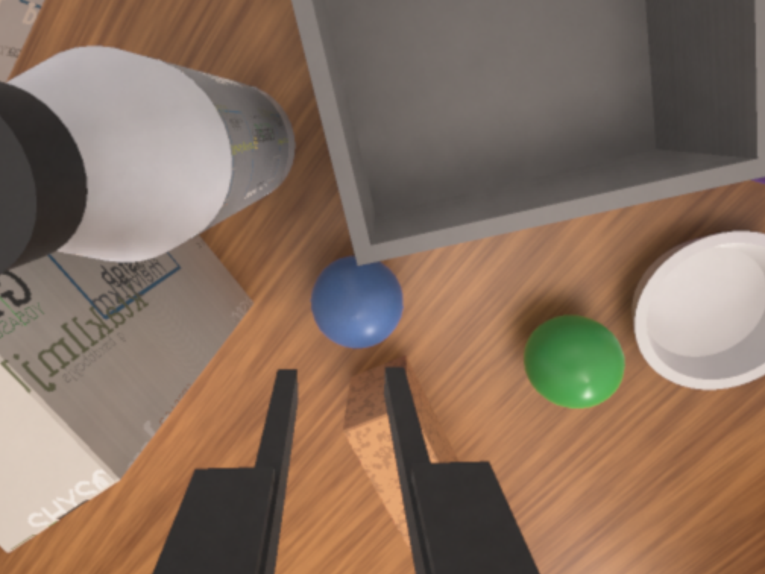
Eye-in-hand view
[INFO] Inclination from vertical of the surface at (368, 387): 0 degrees
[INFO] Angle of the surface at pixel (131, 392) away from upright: 0 degrees
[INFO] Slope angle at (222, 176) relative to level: 90 degrees
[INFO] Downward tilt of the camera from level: 72 degrees
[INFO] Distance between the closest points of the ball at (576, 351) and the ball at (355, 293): 5.7 cm
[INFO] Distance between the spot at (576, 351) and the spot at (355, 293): 9.0 cm
